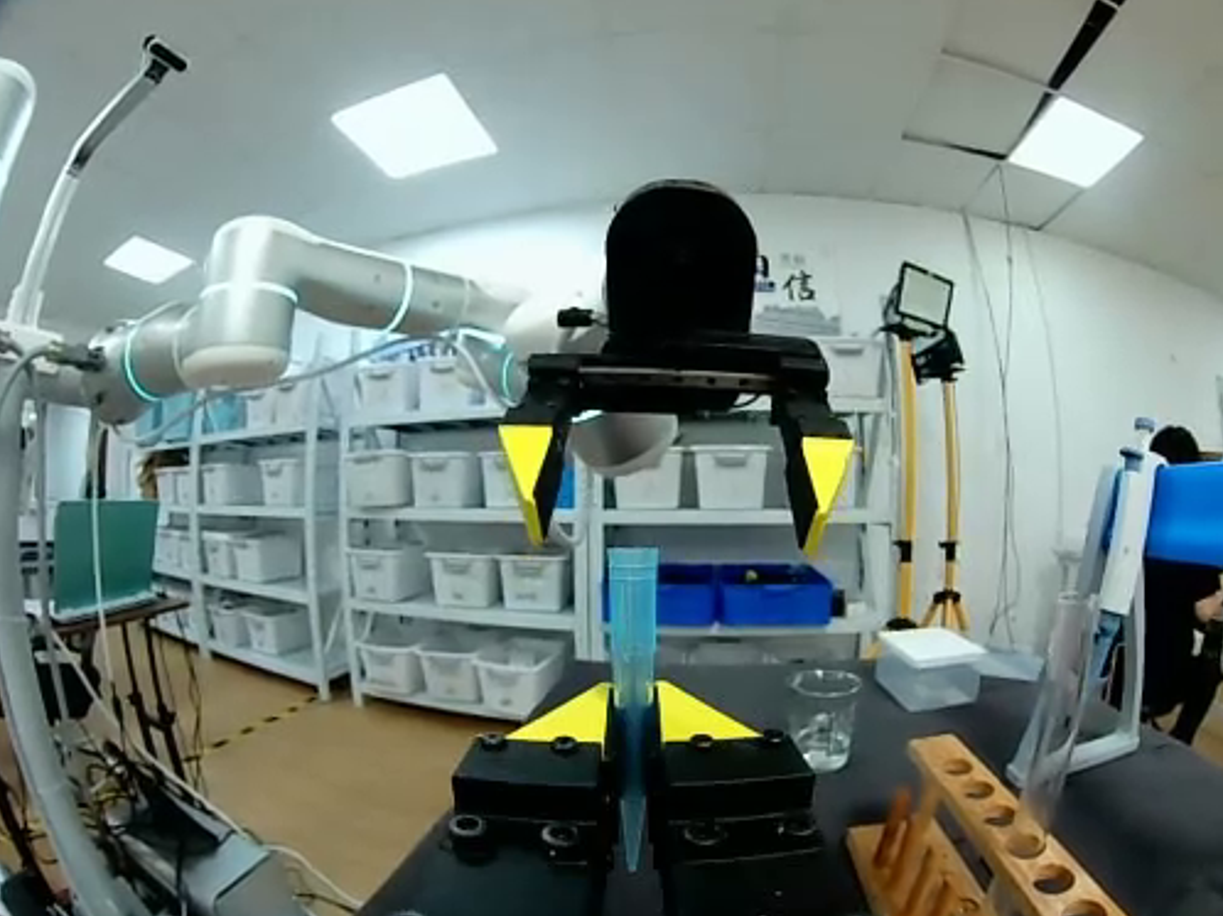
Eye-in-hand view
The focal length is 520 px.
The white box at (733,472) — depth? About 1.87 metres
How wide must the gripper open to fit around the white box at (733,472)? About 0.25 metres
